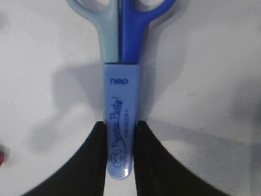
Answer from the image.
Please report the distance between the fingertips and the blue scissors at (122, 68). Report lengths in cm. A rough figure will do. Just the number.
4
